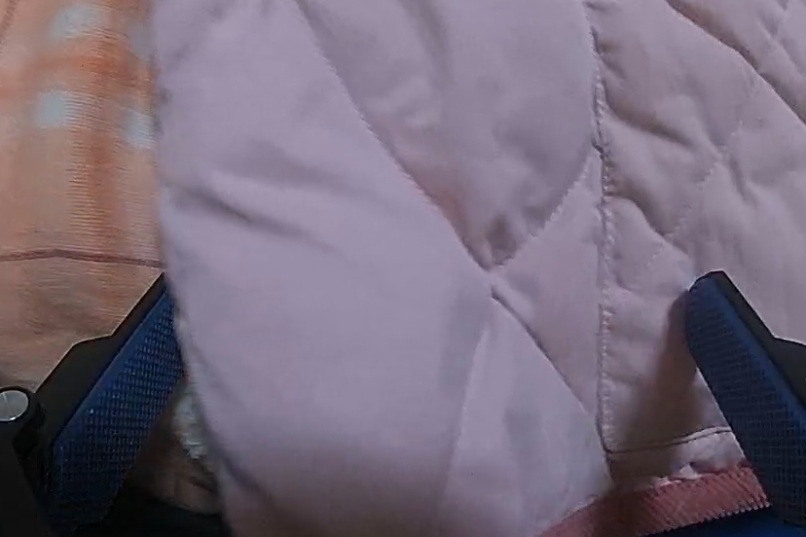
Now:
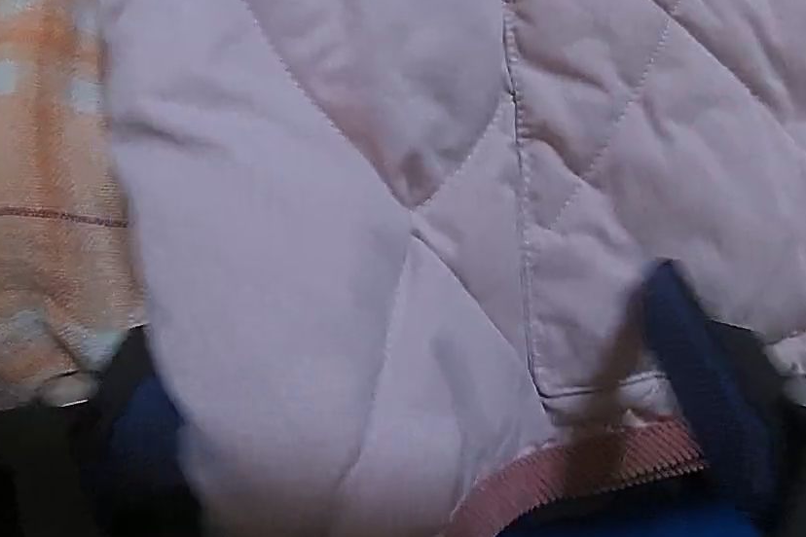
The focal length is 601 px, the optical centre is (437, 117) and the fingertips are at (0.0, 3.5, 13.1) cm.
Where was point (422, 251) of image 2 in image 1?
[500, 314]
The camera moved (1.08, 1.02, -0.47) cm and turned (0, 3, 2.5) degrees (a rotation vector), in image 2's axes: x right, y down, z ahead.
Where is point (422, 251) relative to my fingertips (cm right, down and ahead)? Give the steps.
Match in image 1: (500, 314)
Lens distortion: too large to triangulate
Depth by eye ≈ 10.8 cm
Right of the camera = (x - centre x) · depth / focal length = (422 - 437) · 10.8 / 601 = -0.3 cm
Down from the camera = (y - centre y) · depth / focal length = (251 - 117) · 10.8 / 601 = 2.4 cm
From the fingertips = (right, down, depth) - fingertips = (-0.3, 2.4, 10.8) - (0.0, 3.5, 13.1) = (-0.3, -1.1, -2.3) cm
Is that point where the fingertips would close? maybe
